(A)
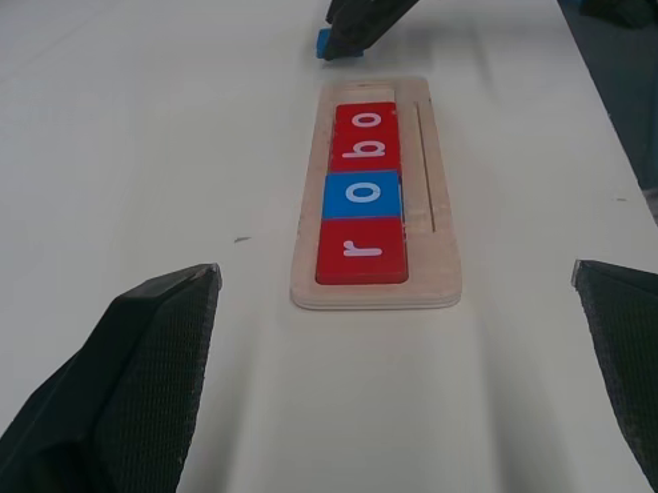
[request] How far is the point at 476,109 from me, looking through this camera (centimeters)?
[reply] Approx. 26.3 cm
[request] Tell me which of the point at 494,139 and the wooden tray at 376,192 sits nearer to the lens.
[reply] The wooden tray at 376,192
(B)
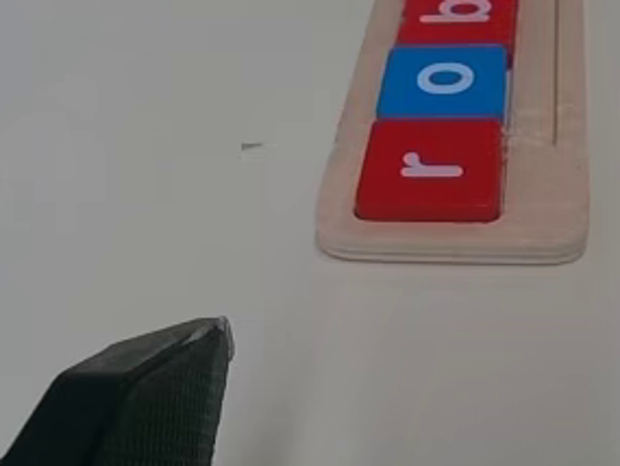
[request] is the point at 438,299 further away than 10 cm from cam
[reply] Yes
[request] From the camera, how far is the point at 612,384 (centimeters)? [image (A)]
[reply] Approx. 8.7 cm
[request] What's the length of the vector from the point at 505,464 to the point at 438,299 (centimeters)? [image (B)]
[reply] Approx. 4.0 cm
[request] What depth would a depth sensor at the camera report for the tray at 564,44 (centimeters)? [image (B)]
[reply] Approx. 21.8 cm
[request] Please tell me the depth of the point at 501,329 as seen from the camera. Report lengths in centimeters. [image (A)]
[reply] Approx. 16.5 cm
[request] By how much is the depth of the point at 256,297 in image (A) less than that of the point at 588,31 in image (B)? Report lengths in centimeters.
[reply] 4.1 cm
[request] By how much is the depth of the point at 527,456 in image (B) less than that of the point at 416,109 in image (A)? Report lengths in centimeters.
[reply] 11.6 cm
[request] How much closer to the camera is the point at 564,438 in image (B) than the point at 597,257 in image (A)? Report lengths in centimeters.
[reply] 3.8 cm
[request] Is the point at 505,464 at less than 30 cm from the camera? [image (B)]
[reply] Yes
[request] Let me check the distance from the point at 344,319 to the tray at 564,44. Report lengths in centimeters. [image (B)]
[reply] Approx. 10.1 cm
